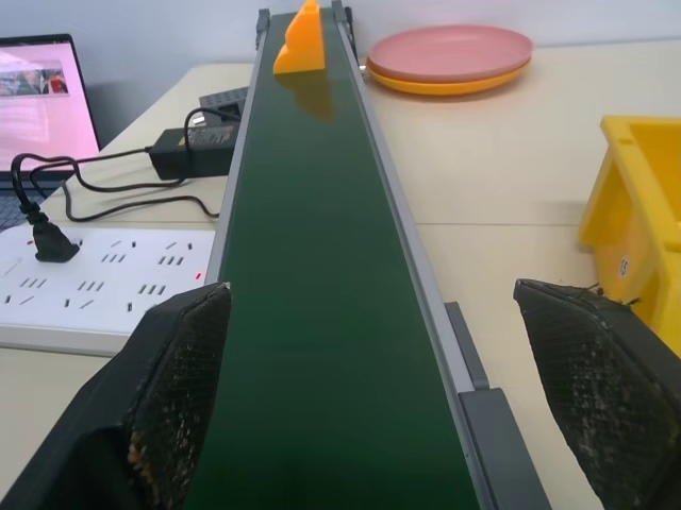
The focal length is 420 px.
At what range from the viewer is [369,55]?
1.772 ft

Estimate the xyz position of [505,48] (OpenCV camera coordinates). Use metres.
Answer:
(0.216, -0.270, 0.543)

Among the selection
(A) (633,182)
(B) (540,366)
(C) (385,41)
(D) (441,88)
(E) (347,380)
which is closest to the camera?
(B) (540,366)

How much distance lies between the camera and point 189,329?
0.245 feet

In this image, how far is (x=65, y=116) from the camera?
73.1cm

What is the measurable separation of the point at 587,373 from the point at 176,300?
78 millimetres

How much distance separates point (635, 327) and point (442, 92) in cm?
45.6

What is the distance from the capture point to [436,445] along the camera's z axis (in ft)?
0.407

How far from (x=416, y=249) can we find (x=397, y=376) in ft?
0.223

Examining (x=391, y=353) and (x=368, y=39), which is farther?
(x=368, y=39)

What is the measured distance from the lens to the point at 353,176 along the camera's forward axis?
23.8 cm

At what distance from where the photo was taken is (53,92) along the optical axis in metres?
0.713

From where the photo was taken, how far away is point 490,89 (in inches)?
19.72

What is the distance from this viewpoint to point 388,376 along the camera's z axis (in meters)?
0.142

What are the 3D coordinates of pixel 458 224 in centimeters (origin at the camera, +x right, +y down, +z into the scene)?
(8.9, -2.3, 31.7)

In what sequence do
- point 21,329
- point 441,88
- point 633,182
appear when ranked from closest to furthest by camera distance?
point 633,182 < point 21,329 < point 441,88

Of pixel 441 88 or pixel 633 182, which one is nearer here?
pixel 633 182

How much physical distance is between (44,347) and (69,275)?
0.049 metres

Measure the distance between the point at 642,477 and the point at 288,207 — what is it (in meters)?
0.183

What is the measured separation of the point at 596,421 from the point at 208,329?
0.072 m

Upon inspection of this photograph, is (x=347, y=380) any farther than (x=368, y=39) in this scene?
No

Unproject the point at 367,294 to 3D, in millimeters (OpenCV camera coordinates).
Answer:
(11, 16, 171)

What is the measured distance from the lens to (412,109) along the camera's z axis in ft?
1.573
